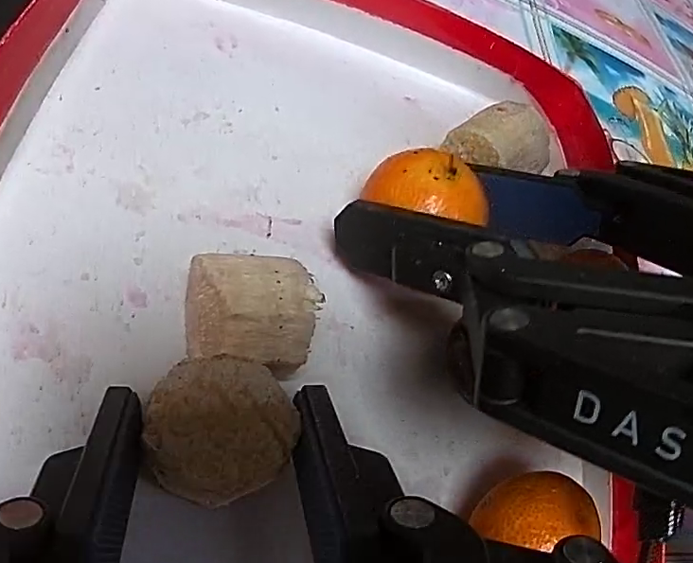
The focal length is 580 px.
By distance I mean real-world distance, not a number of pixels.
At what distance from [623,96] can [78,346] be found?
1.055 ft

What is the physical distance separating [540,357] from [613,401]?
0.047ft

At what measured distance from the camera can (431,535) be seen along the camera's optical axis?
0.256 ft

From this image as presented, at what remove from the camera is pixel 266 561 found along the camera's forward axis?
0.400ft

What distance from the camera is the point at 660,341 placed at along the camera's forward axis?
0.086 m

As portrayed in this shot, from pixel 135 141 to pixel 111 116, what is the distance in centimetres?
1.3

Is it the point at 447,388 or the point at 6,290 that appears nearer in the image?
the point at 6,290

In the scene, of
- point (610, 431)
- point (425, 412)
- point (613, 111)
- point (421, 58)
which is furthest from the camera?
point (613, 111)

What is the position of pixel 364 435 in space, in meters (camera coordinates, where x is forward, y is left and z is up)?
(0.146, -0.005, -0.039)

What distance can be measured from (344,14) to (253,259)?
0.132 meters

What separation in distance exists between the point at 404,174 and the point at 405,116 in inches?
2.48

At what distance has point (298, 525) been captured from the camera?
0.129 metres

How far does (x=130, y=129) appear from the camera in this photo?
0.162 meters

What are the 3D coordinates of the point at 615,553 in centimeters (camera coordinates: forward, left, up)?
(14.9, -8.5, -8.0)

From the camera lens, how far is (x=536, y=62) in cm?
22.7

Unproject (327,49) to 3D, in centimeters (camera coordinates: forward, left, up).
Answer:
(21.4, 0.5, 8.9)

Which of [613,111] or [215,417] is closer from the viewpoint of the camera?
[215,417]

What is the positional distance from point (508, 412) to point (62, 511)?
0.072 meters

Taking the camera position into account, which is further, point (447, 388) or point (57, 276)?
point (447, 388)

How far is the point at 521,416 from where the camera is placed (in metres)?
0.092

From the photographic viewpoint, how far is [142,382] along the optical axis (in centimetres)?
13.0

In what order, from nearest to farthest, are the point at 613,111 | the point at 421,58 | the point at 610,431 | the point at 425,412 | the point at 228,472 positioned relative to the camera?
the point at 610,431
the point at 228,472
the point at 425,412
the point at 421,58
the point at 613,111

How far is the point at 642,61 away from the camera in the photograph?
0.349 m
